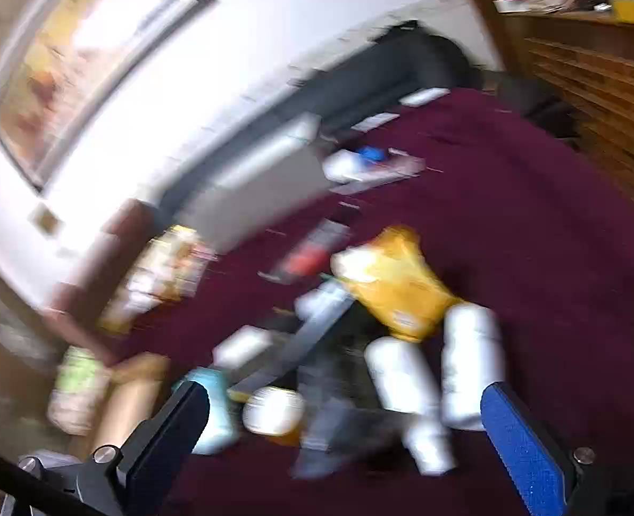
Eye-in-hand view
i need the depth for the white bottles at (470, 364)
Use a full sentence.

Measured from the camera, the white bottles at (470, 364) are 16.6 cm away.

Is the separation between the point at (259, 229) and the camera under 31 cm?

no

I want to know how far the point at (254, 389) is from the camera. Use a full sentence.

The depth of the point at (254, 389) is 26.2 cm.

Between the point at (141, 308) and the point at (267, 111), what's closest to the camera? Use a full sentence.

Of the point at (267, 111) and the point at (141, 308), the one nearer the lens is the point at (141, 308).

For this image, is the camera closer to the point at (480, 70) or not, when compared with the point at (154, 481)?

no

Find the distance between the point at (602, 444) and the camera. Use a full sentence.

The depth at the point at (602, 444) is 10.5 cm.

